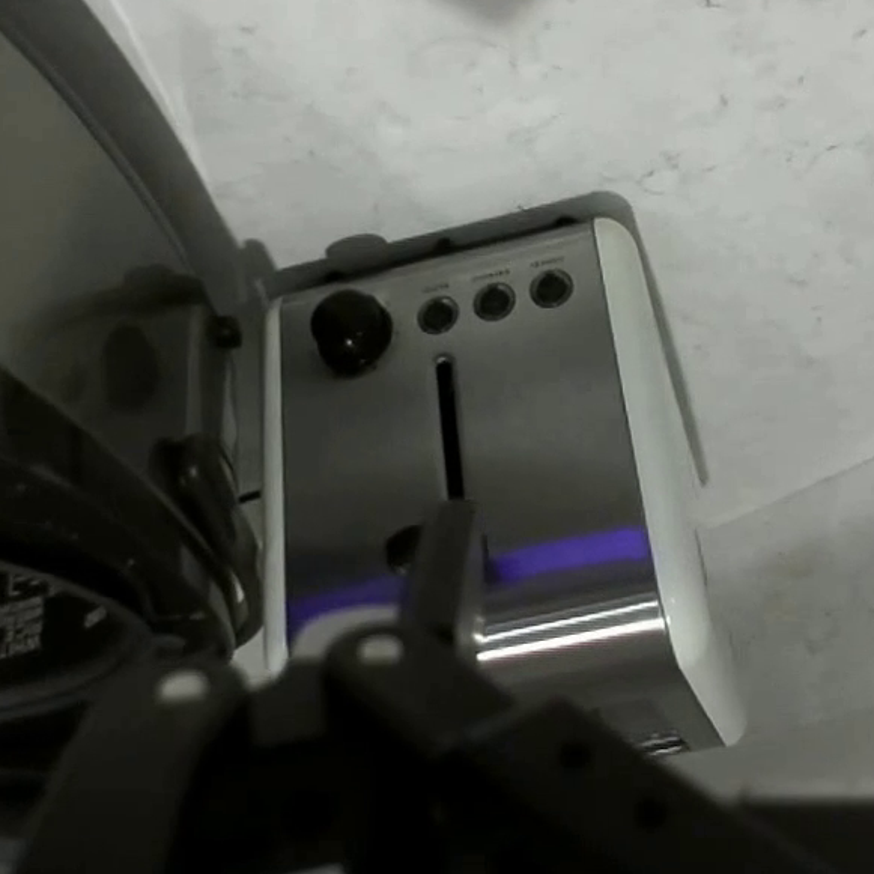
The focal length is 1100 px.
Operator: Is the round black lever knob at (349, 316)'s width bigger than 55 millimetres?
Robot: no
